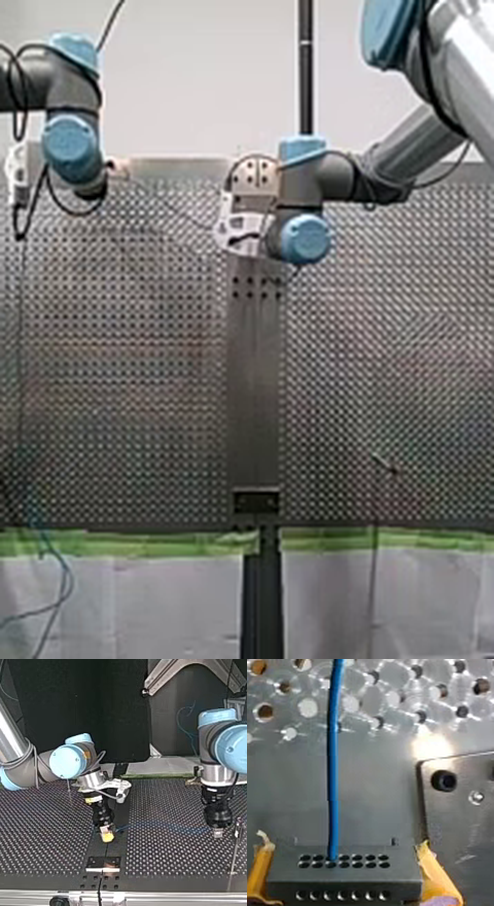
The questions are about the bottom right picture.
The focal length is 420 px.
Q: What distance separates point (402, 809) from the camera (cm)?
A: approximately 20.2cm
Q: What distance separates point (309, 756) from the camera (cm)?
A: approximately 19.1cm
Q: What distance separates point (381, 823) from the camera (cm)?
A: approximately 20.1cm
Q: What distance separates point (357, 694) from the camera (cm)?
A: approximately 19.3cm
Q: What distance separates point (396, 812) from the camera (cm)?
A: approximately 20.1cm
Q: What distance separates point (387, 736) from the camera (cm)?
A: approximately 19.7cm
